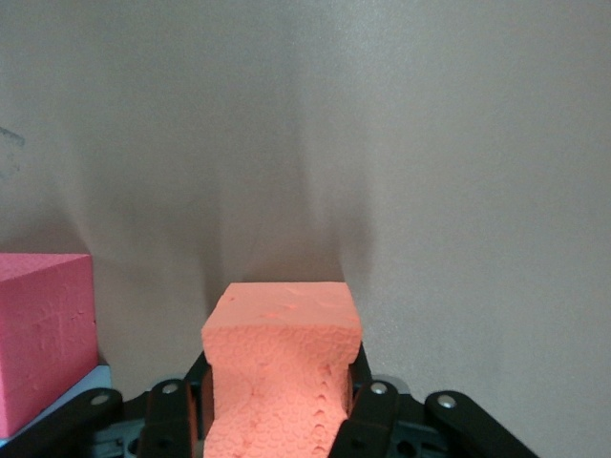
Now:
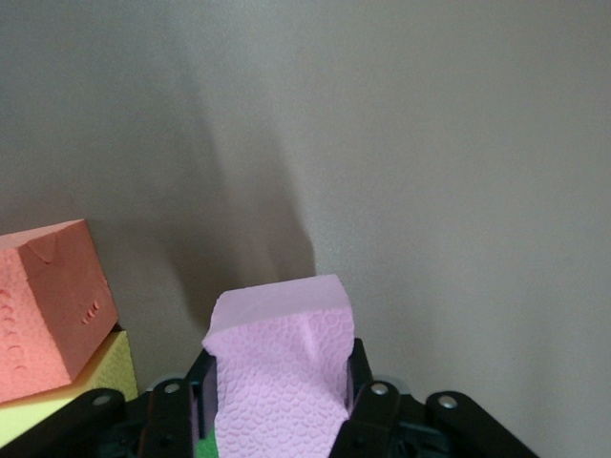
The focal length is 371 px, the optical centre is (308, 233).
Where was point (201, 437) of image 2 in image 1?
on the gripper
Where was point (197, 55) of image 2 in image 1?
[525, 148]
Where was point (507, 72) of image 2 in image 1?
out of view
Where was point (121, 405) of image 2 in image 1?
on the gripper
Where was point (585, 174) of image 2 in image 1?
out of view
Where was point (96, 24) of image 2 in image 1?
[442, 103]
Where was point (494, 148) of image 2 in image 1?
out of view
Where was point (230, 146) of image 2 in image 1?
[528, 242]
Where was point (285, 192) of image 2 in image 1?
[569, 301]
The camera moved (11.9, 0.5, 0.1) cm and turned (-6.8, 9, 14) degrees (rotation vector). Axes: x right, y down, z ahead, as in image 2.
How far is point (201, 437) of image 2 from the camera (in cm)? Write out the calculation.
Same point in image 1: it moves with the camera, so can't triangulate
Depth ≈ 12.5 cm
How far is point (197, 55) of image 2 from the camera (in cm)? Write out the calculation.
Same point in image 1: (525, 148)
Lens distortion: small
Without the rotation = (525, 148) rotated by (6.8, -9, -14) degrees = (430, 66)
Disparity in x = 430 - 197 = 233 px
Pixels from centre = 430 - 308 = 122 px
Depth = (focal length × move right - pixels from centre × move ahead) / disparity = (371 × 11.9 - 122 × 0.1) / 233 = (4414.9 - 12.2) / 233 = 4402.7 / 233 = 18.9 cm
